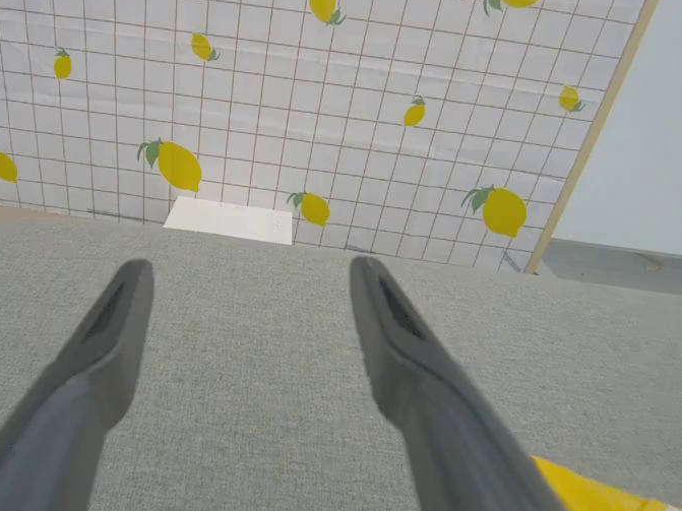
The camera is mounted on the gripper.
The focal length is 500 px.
> What's the spatial distance between point 386,187 and point 409,93?
1. 16.8 centimetres
2. 8.7 centimetres
1
> Compute the depth of point 665,503 in camera coordinates.
1. 26.6 centimetres
2. 39.2 centimetres
3. 57.8 centimetres
4. 85.2 centimetres
1
> How far away from the viewer does point 386,187 sit?
1. 168.0 centimetres
2. 52.7 centimetres
3. 300.0 centimetres
4. 94.1 centimetres
4
> Are the camera and point 132,127 separated by more than 51 centimetres?
1. Yes
2. No
1
> If I'm looking through this camera, how far away is point 280,429?
1. 25.0 centimetres
2. 14.5 centimetres
1
